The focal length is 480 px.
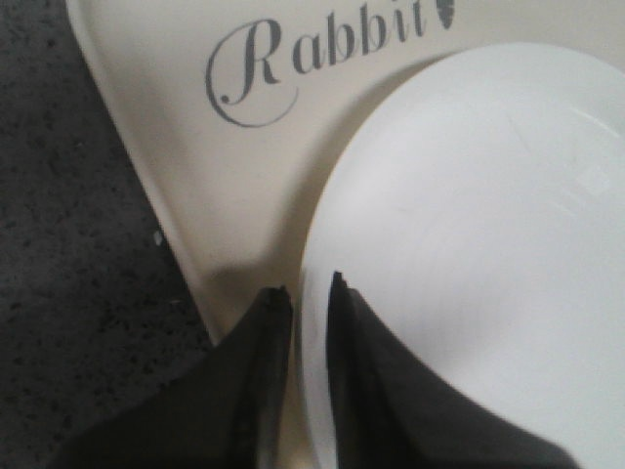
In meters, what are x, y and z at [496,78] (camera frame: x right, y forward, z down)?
(0.064, 0.168, -0.047)

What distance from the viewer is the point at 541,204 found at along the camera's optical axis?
17.9cm

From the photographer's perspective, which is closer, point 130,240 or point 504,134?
point 130,240

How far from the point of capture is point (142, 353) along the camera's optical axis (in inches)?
5.01

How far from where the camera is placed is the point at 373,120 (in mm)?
153

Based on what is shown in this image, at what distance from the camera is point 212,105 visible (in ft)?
0.465

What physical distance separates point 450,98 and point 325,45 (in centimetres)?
4.6

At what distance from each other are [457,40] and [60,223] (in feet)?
0.467

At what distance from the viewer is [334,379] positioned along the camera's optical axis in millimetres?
118

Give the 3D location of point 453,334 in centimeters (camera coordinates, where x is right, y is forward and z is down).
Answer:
(4.7, 16.1, 4.1)

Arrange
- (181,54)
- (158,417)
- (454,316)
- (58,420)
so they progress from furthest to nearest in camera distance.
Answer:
(454,316)
(181,54)
(58,420)
(158,417)

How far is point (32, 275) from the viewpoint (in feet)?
0.400

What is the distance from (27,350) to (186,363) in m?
0.038

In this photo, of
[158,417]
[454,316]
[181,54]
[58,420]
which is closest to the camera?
[158,417]

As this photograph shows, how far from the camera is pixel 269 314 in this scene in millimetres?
107

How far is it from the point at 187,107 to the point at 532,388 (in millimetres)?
149

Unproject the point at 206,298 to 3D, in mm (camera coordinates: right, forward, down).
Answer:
(-29, 132, 24)

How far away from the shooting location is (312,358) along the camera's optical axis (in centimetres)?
14.0

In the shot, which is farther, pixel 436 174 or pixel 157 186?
pixel 436 174

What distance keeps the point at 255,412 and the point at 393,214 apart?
0.302ft

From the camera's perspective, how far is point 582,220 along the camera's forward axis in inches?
7.24

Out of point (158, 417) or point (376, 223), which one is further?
point (376, 223)

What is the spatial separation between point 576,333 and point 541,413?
32 mm
